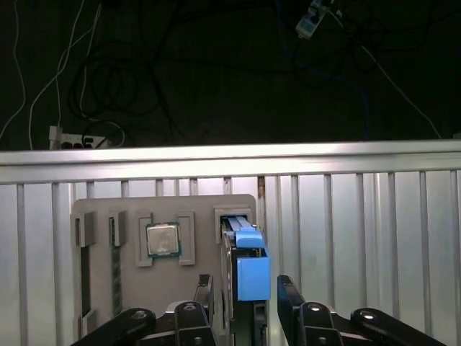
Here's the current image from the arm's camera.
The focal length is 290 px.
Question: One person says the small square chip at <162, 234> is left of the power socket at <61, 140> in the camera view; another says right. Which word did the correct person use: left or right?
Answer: Right

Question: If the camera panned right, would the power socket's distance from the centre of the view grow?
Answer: Yes

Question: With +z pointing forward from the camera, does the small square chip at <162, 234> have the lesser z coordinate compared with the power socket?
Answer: Yes

